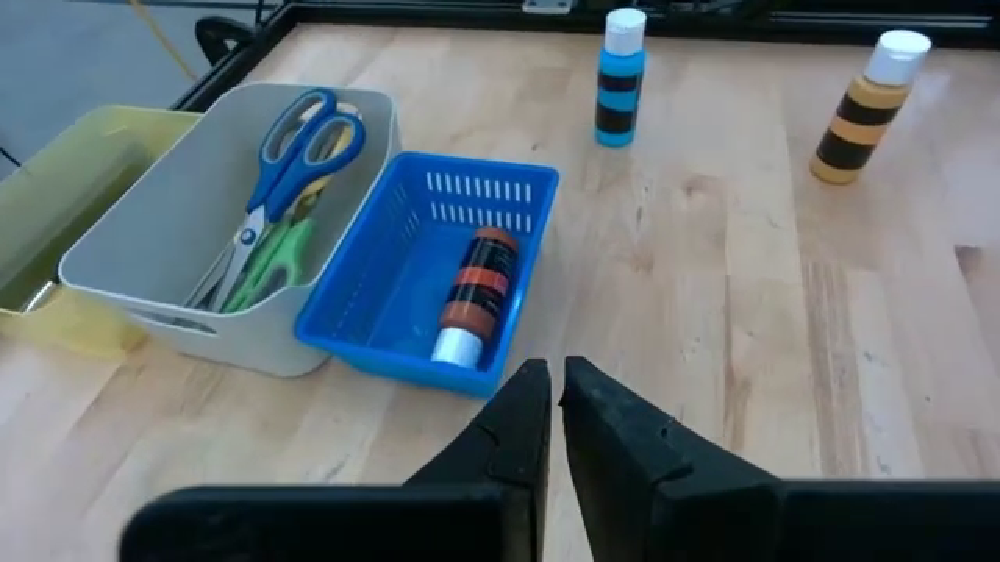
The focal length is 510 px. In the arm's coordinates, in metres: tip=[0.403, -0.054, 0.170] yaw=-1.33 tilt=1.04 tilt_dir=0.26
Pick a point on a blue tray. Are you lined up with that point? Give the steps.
Blue tray: pixel (360, 281)
Spot straight below the gripper: (540, 554)
Offset right in the picture ≈ -0.105 m
Offset up in the picture ≈ 0.146 m
Picture right, in the arm's axes = (cos(yaw), sin(yaw)) = (cos(-1.33), sin(-1.33)) = (0.238, -0.971)
Picture up, in the arm's axes = (-sin(yaw), cos(yaw)) = (0.971, 0.238)
Move = offset right * picture right + offset up * picture up = -0.105 * (0.238, -0.971) + 0.146 * (0.971, 0.238) = (0.117, 0.137) m
Goal = tip + move = (0.403, -0.054) + (0.117, 0.137) = (0.520, 0.083) m
Length of the move = sqrt(0.117^2 + 0.137^2) = 0.180 m
Lined up (within 0.02 m)? 0.180 >= 0.02, so no
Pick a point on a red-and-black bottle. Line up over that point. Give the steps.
Red-and-black bottle: pixel (475, 297)
Spot straight below the gripper: (540, 554)
Offset right in the picture ≈ -0.033 m
Offset up in the picture ≈ 0.129 m
Picture right, in the arm's axes = (cos(yaw), sin(yaw)) = (cos(-1.33), sin(-1.33)) = (0.238, -0.971)
Picture up, in the arm's axes = (-sin(yaw), cos(yaw)) = (0.971, 0.238)
Move = offset right * picture right + offset up * picture up = -0.033 * (0.238, -0.971) + 0.129 * (0.971, 0.238) = (0.117, 0.063) m
Goal = tip + move = (0.403, -0.054) + (0.117, 0.063) = (0.520, 0.009) m
Length of the move = sqrt(0.117^2 + 0.063^2) = 0.133 m
Lined up before the move (within 0.02 m)? 0.133 >= 0.02, so no
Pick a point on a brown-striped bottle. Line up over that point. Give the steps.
Brown-striped bottle: pixel (867, 108)
Spot straight below the gripper: (540, 554)
Offset right in the picture ≈ 0.221 m
Offset up in the picture ≈ 0.240 m
Picture right, in the arm's axes = (cos(yaw), sin(yaw)) = (cos(-1.33), sin(-1.33)) = (0.238, -0.971)
Picture up, in the arm's axes = (-sin(yaw), cos(yaw)) = (0.971, 0.238)
Move = offset right * picture right + offset up * picture up = 0.221 * (0.238, -0.971) + 0.240 * (0.971, 0.238) = (0.286, -0.157) m
Goal = tip + move = (0.403, -0.054) + (0.286, -0.157) = (0.689, -0.211) m
Length of the move = sqrt(0.286^2 + (-0.157)^2) = 0.326 m
Lined up before the move (within 0.02 m)? 0.326 >= 0.02, so no
